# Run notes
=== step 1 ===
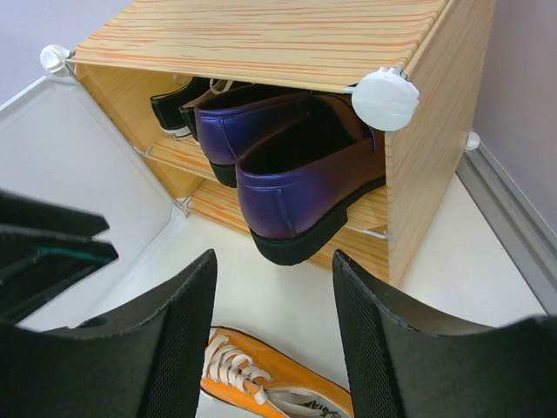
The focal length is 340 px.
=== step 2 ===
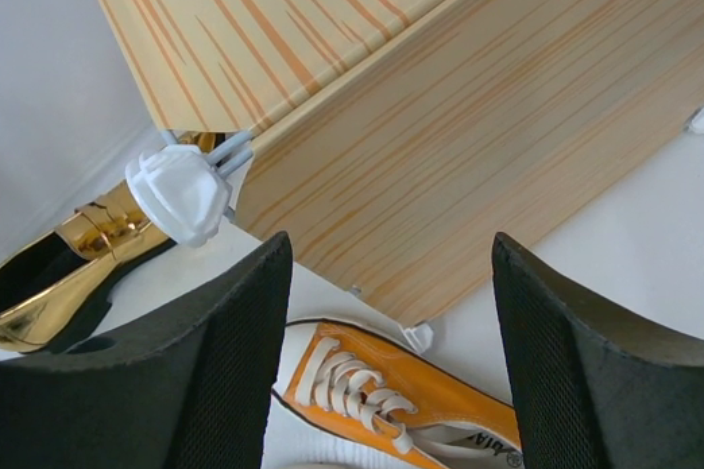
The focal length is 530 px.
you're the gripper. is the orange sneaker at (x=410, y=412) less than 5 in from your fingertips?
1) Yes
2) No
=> 2) No
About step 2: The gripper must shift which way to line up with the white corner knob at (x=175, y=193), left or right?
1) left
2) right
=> 1) left
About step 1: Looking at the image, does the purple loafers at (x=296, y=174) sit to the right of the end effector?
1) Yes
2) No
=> 1) Yes
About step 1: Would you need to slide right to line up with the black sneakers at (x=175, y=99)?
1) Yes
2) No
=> 2) No
